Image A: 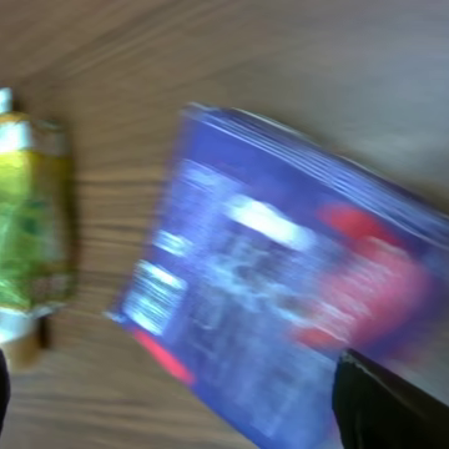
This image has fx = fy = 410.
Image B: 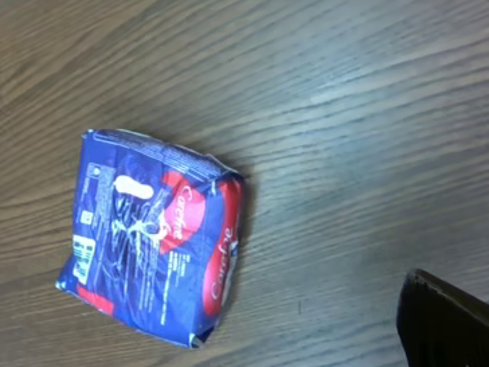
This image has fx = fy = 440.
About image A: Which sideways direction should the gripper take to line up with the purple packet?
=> right
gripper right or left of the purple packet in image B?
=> right
